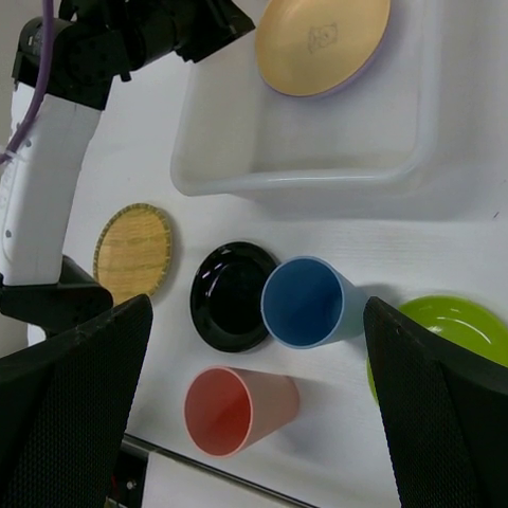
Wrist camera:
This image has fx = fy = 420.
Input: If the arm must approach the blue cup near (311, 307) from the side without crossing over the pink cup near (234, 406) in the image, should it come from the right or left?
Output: right
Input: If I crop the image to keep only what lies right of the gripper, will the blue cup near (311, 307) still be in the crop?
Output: yes
